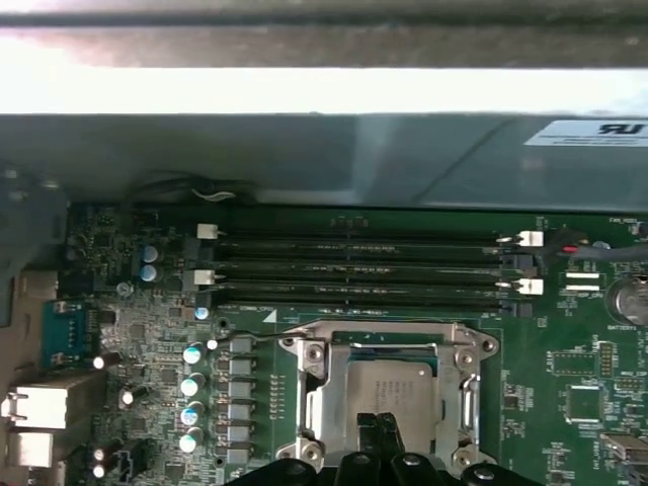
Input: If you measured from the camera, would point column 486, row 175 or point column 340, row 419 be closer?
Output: point column 486, row 175
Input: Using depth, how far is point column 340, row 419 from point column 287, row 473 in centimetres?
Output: 8.4 centimetres
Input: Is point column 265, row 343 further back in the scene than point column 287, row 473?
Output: yes
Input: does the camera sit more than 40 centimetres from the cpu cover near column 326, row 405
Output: no
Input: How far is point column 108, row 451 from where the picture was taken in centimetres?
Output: 18.5 centimetres
